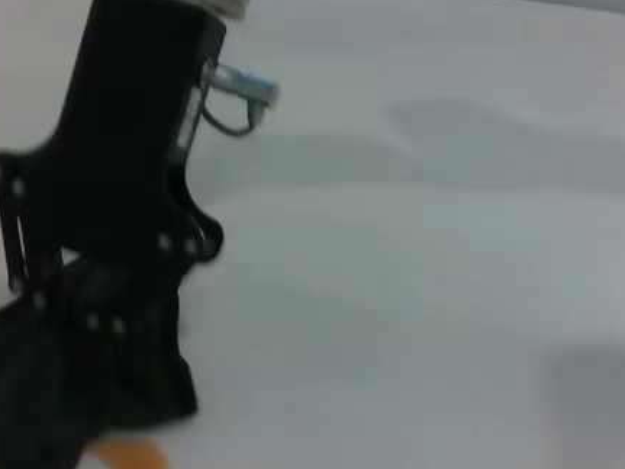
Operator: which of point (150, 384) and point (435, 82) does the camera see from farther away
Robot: Point (435, 82)
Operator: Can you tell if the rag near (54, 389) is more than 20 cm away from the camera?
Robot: Yes
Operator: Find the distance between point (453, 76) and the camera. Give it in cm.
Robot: Around 67.6 cm
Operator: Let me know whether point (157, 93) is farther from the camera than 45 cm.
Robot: No
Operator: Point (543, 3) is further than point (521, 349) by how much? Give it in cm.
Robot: Around 43.0 cm
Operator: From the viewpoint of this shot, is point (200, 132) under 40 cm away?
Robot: No
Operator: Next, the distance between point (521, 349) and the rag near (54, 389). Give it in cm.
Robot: Around 21.0 cm
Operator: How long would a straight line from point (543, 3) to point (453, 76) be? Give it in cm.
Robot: Around 21.8 cm
